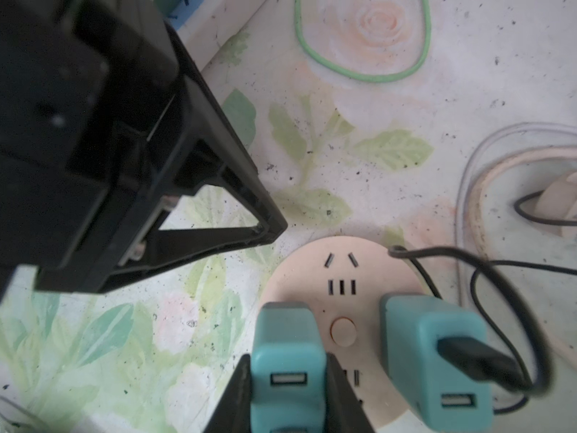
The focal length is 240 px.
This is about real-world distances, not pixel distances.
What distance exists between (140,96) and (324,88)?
150 mm

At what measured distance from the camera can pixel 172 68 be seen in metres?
0.063

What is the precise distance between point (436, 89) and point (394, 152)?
5.4cm

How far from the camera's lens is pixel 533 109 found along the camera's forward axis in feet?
0.565

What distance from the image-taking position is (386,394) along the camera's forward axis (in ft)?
0.407

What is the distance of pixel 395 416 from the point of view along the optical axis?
123mm

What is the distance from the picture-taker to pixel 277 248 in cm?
16.9

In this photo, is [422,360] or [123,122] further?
[422,360]

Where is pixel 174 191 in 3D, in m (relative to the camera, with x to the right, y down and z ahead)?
(-0.030, -0.006, 0.064)

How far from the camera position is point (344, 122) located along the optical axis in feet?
0.587

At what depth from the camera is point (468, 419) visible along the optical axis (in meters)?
0.082

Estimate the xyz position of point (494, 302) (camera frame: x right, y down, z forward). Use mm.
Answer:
(135, 53, 156)

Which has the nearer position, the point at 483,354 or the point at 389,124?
the point at 483,354

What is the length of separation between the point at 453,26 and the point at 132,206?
0.239 meters

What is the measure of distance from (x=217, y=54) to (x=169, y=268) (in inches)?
6.65

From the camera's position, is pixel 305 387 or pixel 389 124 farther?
pixel 389 124

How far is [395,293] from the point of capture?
128 mm
